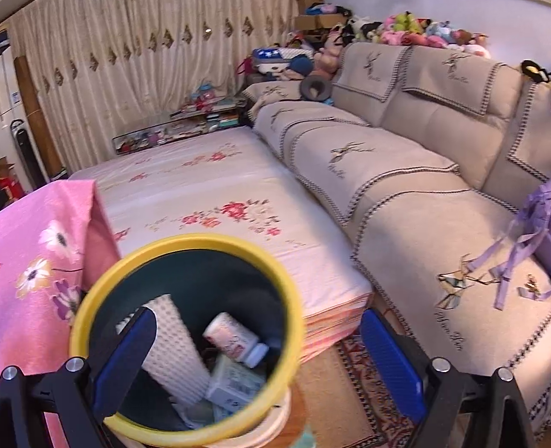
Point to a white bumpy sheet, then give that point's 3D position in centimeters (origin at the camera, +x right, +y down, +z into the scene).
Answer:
(175, 348), at (-12.5, 15.6, 28.5)

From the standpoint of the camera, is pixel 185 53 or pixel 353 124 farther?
pixel 185 53

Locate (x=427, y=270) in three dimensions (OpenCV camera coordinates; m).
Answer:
(0.366, 0.106, 0.547)

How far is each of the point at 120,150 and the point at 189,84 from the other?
0.97 m

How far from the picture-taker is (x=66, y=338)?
0.18m

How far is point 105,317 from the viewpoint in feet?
0.78

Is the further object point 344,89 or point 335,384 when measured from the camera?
point 344,89

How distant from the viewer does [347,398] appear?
68.4cm

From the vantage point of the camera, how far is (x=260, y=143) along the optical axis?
6.225 feet

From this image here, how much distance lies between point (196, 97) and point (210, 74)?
0.29m

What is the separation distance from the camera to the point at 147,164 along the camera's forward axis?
1.81 meters

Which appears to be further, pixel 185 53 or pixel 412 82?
pixel 185 53

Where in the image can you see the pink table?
(26, 301)

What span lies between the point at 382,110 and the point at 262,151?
850mm

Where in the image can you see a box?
(235,386)

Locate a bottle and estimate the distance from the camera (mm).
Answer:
(235,339), 326 mm

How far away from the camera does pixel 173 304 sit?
319 mm

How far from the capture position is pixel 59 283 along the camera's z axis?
0.21 m

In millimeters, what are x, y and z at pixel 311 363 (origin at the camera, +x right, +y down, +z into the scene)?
(130, 470, 798)

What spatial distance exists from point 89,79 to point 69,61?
1.135 feet

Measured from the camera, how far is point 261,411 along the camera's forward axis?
0.493ft

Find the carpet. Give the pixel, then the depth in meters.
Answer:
[350,420], 0.618 meters
